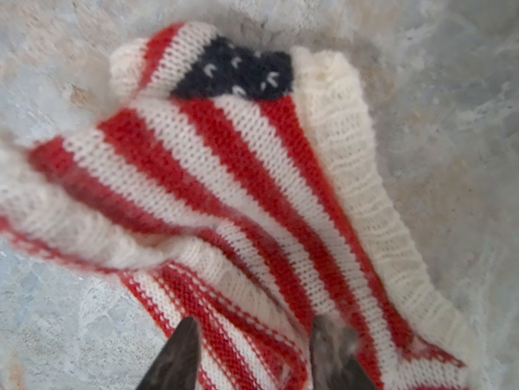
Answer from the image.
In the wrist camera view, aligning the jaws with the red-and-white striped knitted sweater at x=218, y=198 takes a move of 0.008m left and 0.040m up.
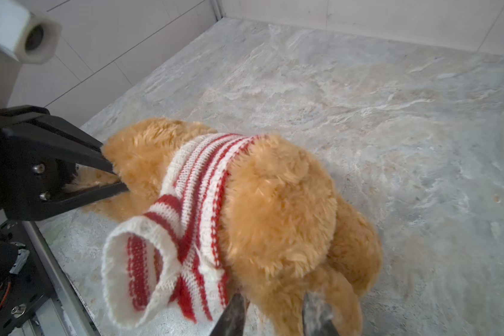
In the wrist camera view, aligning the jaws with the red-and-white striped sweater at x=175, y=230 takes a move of 0.052m left and 0.017m up.
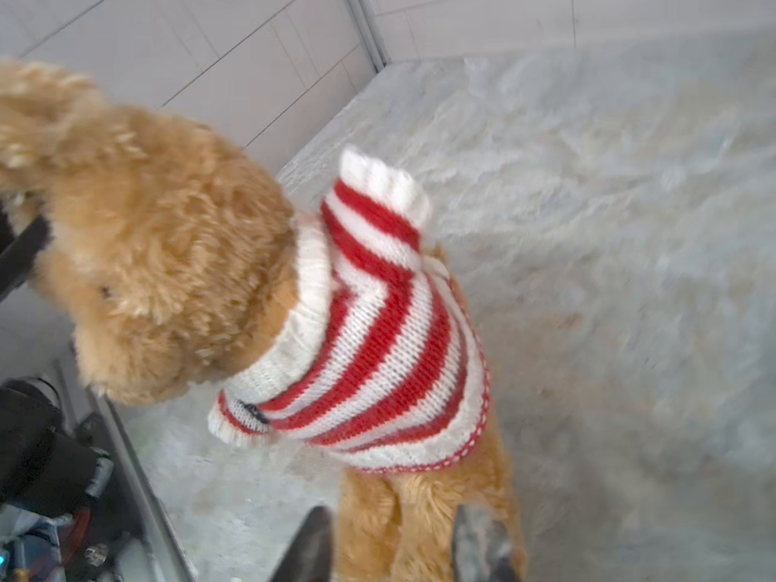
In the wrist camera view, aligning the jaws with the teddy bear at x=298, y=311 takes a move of 0.026m left and 0.023m up.
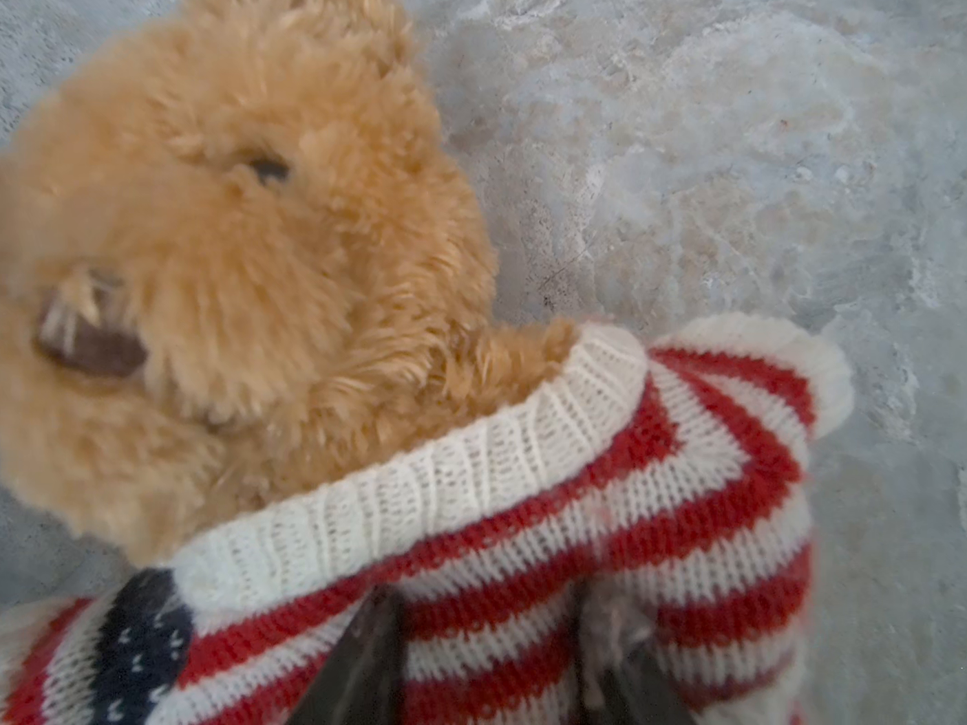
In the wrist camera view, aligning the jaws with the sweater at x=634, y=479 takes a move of 0.029m right and 0.030m up.
